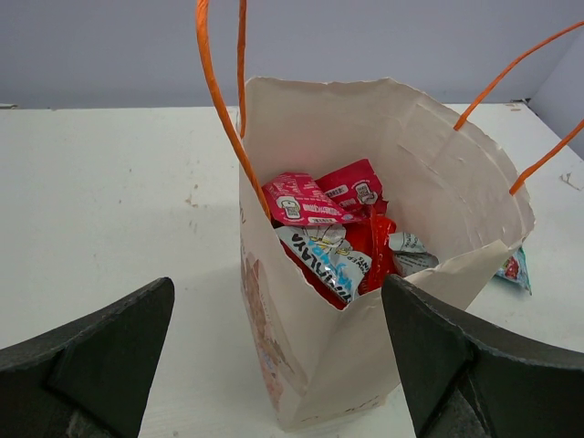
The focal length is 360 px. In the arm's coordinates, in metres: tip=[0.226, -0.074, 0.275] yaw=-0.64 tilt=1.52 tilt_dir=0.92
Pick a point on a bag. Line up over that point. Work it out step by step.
Bag: at (327, 360)
Where the gripper would land: (251, 412)
Error right in the picture: about 0.037 m
Error up in the picture: about -0.008 m (measured parallel to the ground, though from here the point appears above the landing spot)
Picture right, in the arm's axes = (cos(yaw), sin(yaw)) = (cos(-0.64), sin(-0.64)) = (0.802, -0.597)
Picture up, in the arm's axes = (-sin(yaw), cos(yaw)) = (0.597, 0.802)
Move = error right * picture right + error up * picture up = 0.037 * (0.802, -0.597) + (-0.008) * (0.597, 0.802) = (0.025, -0.029) m
Goal = tip + move = (0.226, -0.074) + (0.025, -0.029) = (0.251, -0.103) m
Length of the move = sqrt(0.025^2 + (-0.029)^2) = 0.038 m
Already lined up (within 0.02 m)? 0.038 >= 0.02, so no
